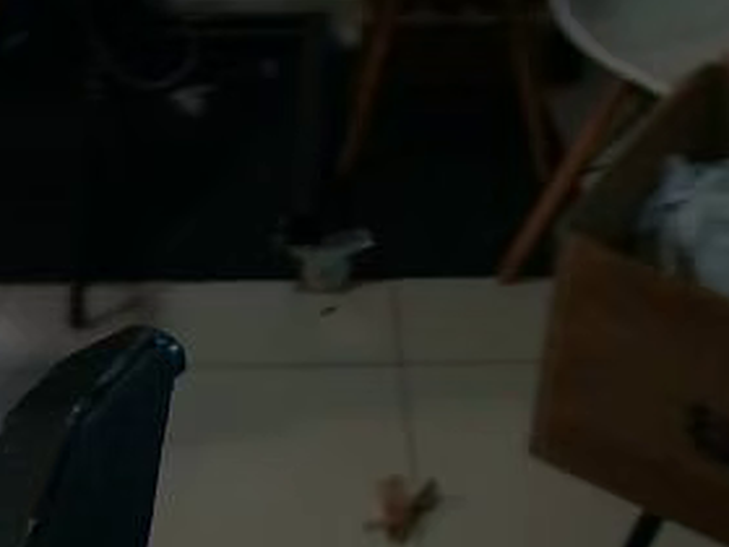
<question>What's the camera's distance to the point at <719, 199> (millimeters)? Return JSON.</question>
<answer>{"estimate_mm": 768}</answer>
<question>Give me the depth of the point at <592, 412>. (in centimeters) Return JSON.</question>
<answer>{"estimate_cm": 70.1}</answer>
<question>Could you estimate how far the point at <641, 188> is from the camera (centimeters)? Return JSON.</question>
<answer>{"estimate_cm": 76.4}</answer>
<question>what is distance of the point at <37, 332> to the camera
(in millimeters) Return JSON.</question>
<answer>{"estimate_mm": 1447}</answer>
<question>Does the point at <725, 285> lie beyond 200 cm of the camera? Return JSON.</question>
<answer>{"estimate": false}</answer>
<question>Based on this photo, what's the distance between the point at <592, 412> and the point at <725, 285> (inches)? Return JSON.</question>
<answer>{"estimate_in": 5.5}</answer>
